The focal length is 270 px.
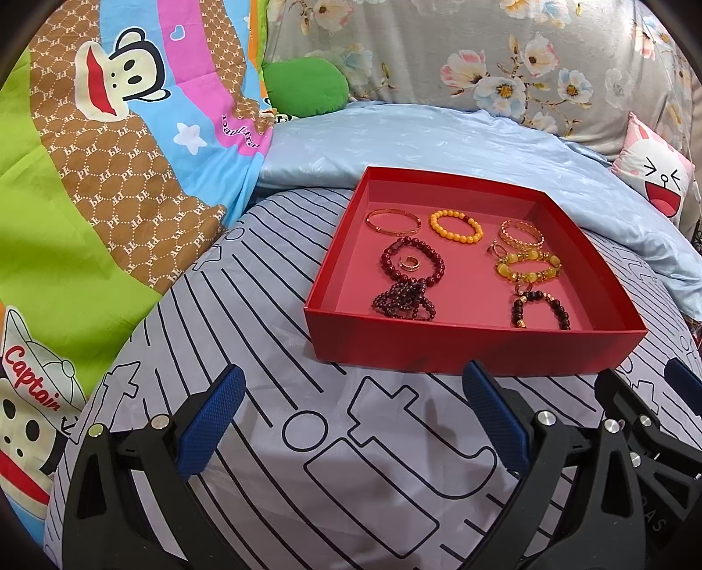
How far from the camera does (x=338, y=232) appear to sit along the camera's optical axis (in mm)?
190

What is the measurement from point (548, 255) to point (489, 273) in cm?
8.7

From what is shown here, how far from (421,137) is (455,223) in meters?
0.316

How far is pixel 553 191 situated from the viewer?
0.314 m

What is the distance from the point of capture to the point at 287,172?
0.359 meters

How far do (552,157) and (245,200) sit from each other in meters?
0.749

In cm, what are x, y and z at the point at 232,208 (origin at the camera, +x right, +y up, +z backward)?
(-16.4, 10.6, -33.6)

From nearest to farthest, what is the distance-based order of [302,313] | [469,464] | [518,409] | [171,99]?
[518,409] < [469,464] < [302,313] < [171,99]

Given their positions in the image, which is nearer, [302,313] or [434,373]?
[434,373]

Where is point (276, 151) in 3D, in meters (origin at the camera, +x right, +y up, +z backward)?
(-0.128, 0.229, -0.411)

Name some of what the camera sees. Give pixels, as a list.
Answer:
- dark red bead bracelet (412, 266)
- yellow stone bracelet (528, 267)
- thin gold bangle (393, 221)
- black bead bracelet (541, 307)
- gold chain cuff (521, 233)
- orange bead bracelet (455, 226)

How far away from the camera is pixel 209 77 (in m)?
0.363

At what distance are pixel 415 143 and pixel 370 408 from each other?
1.535 feet

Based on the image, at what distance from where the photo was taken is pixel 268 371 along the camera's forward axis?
0.534 ft

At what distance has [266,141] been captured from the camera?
1.388 ft

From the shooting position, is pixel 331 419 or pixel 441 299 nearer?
pixel 331 419

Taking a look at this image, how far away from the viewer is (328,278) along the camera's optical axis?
0.572 ft

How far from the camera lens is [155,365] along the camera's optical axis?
0.158 m
